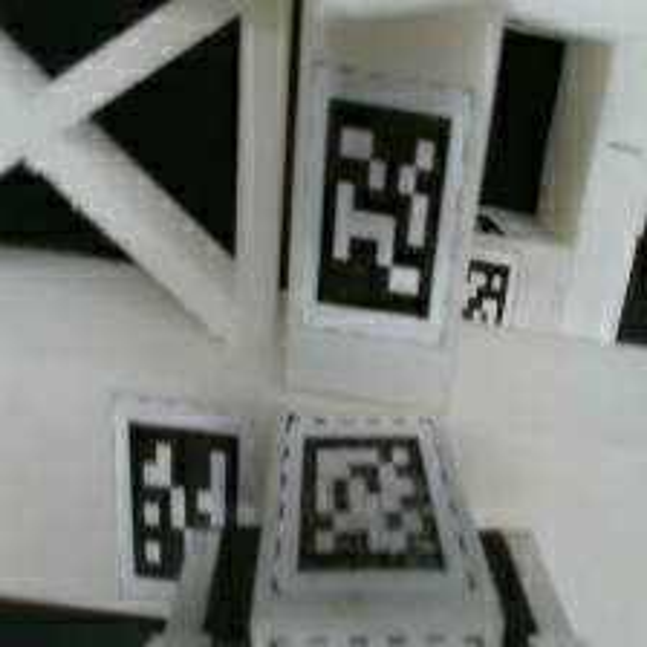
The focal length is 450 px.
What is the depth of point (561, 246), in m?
0.15
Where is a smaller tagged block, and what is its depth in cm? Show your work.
Location: (180, 469)
Opposite edges: (119, 498), (249, 498)
Apparent size = 249 - 119 = 130 px
True size ≈ 2.4 cm
Depth = focal length · true size / apparent size = 450 · 2.4 / 130 = 8.3 cm
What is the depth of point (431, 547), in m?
0.06
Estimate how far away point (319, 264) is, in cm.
7.7
